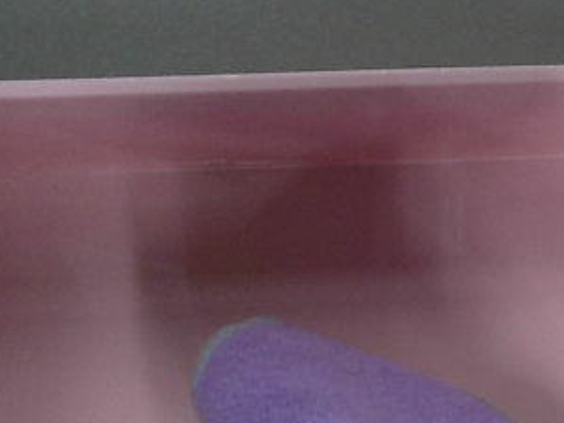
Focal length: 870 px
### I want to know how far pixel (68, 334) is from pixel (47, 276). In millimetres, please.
Roughly 21 mm.

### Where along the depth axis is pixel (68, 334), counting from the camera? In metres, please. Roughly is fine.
It's roughly 0.30 m from the lens.

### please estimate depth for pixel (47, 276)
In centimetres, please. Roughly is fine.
30 cm.

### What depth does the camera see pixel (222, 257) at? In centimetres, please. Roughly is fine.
It's roughly 30 cm from the lens.

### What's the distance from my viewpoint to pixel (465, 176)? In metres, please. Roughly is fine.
The camera is 0.30 m from pixel (465, 176).

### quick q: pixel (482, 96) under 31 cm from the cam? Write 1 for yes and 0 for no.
1

